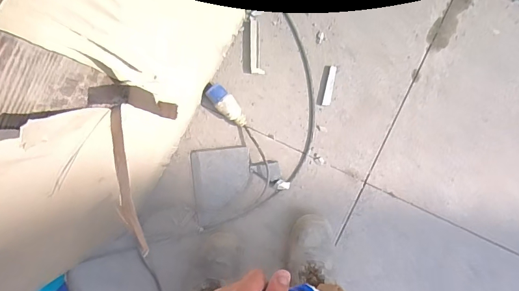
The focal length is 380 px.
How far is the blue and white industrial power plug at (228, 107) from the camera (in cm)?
92.6
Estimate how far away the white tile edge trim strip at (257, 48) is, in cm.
93.5
